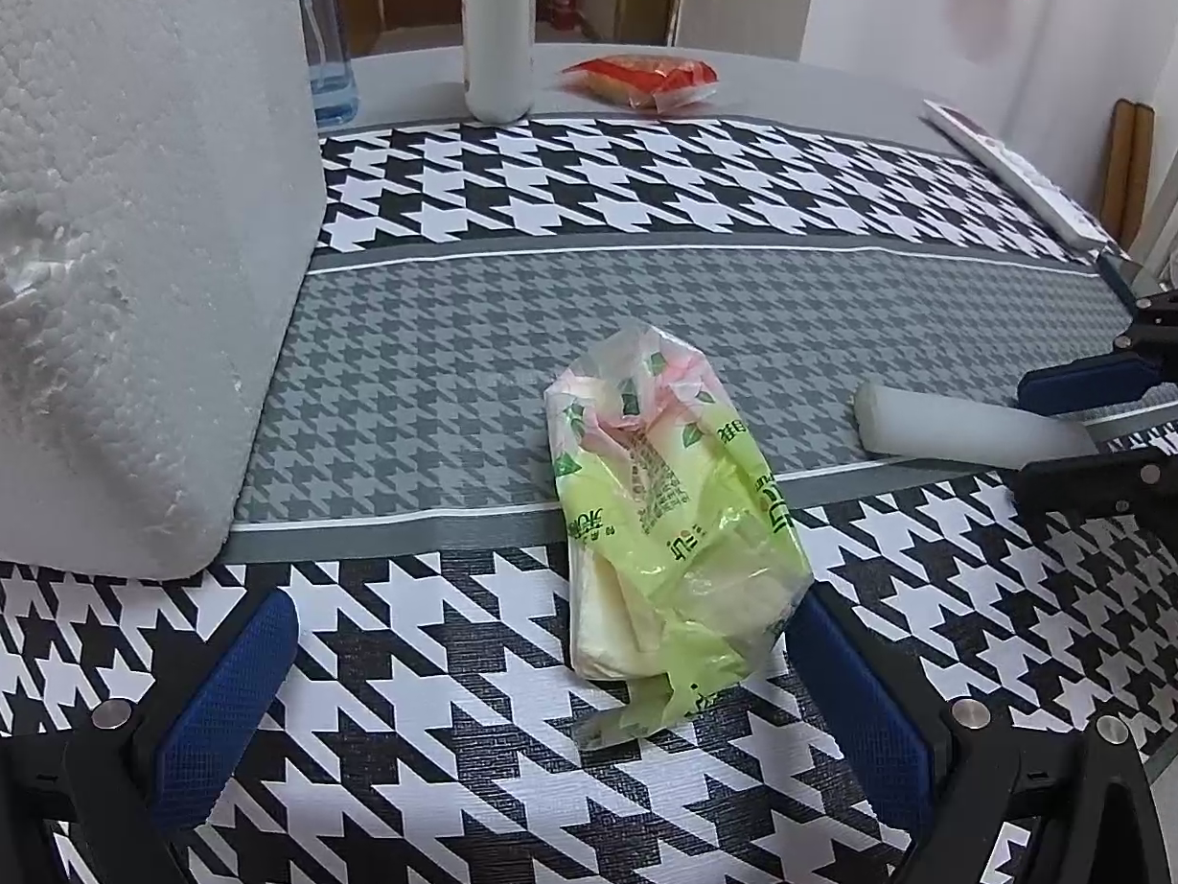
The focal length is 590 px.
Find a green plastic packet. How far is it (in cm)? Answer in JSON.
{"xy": [691, 571], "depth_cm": 10.0}
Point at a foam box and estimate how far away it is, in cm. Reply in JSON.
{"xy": [122, 265], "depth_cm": 8.4}
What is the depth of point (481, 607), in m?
0.125
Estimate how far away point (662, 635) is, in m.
0.096
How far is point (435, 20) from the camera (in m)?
3.025
